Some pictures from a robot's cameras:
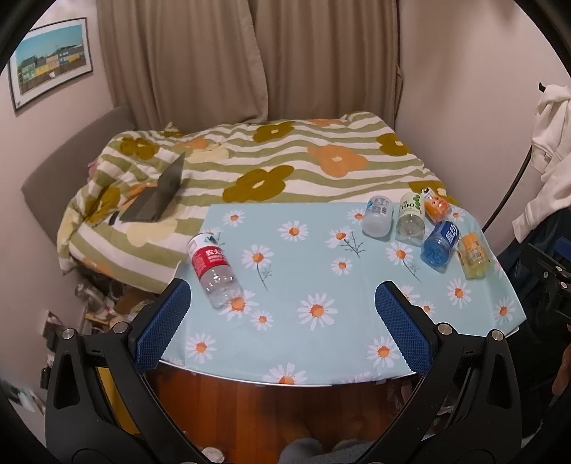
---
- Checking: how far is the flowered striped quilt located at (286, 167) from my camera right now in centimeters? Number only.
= 92.8
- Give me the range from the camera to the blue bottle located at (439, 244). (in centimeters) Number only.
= 33.4
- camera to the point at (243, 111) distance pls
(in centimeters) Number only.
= 140.7
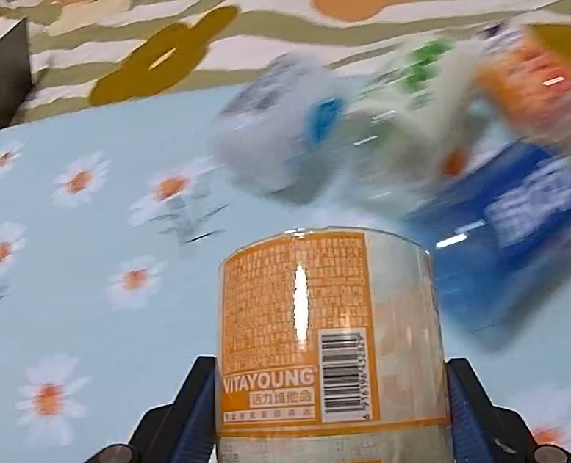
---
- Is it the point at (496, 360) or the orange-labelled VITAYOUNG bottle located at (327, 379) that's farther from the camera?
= point at (496, 360)
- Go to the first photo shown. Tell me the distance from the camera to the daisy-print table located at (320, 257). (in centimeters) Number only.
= 41.1
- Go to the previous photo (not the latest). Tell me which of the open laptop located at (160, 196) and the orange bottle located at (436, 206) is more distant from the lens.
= open laptop
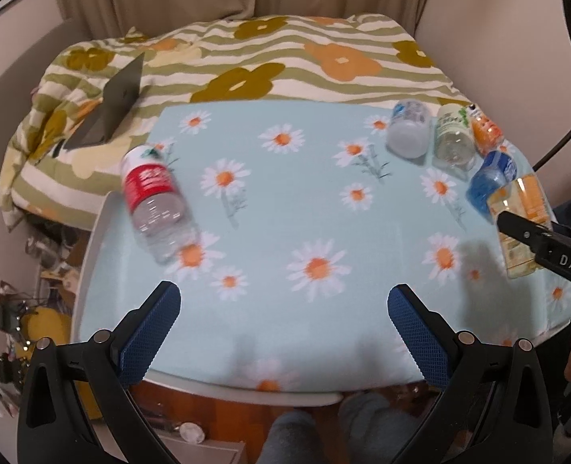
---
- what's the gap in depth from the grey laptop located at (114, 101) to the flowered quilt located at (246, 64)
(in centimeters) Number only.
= 18.1
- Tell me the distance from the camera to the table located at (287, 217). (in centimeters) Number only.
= 27.0
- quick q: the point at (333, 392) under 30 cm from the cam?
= Yes.
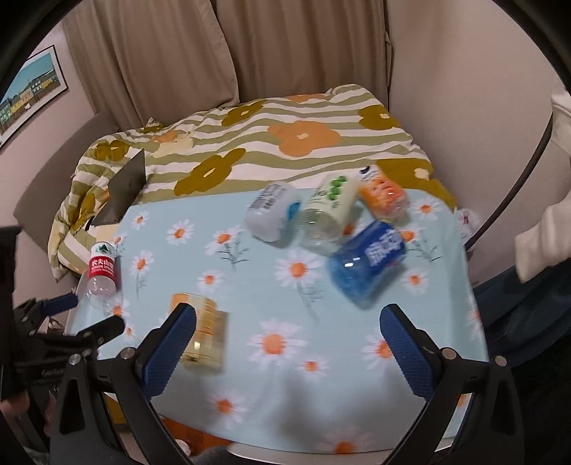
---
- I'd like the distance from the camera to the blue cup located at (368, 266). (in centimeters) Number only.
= 21.8
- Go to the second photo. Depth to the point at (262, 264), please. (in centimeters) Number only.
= 10.2
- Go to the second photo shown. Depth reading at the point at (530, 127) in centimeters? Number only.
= 23.6
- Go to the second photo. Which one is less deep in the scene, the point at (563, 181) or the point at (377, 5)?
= point at (563, 181)
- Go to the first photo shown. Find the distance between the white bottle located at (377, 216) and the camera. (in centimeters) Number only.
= 40.1
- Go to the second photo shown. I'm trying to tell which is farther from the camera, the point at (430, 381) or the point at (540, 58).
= point at (540, 58)
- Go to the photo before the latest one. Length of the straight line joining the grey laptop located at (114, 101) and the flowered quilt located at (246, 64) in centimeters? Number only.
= 46.4
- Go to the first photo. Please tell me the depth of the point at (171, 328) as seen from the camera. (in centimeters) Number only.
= 8.4
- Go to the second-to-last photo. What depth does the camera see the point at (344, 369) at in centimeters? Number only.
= 20.2
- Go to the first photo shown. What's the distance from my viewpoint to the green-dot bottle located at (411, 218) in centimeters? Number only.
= 39.1
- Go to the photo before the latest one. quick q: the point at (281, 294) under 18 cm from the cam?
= No.
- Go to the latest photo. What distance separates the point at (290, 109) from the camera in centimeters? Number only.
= 97.7
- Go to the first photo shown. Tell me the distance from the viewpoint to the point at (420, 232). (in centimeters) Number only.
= 38.6
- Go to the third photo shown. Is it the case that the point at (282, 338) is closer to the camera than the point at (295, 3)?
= Yes.
